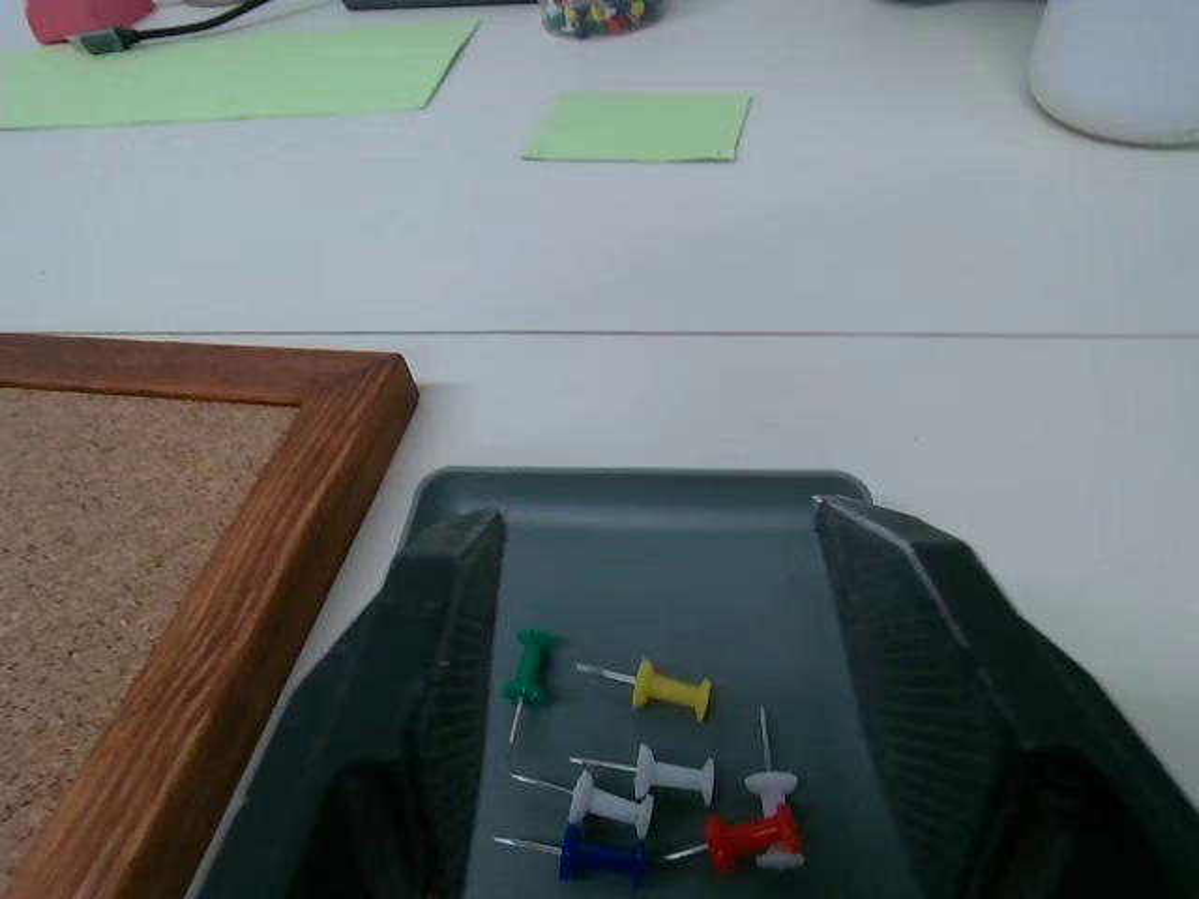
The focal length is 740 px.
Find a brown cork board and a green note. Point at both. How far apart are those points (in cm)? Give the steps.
Brown cork board: pixel (190, 486), depth ≈ 17.1 cm
Green note: pixel (589, 126), depth ≈ 29.5 cm
Gap in the image plane ≈ 16.7 cm
Depth gap = 29.5 - 17.1 = 12.4 cm
Straight-line distance = √(gap in the image plane² + depth gap²) = √(16.7² + 12.4²) = 20.8 cm
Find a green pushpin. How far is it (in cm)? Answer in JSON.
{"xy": [521, 692], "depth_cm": 14.3}
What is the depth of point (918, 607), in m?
0.071
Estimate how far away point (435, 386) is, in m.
0.202
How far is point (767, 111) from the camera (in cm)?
29.2
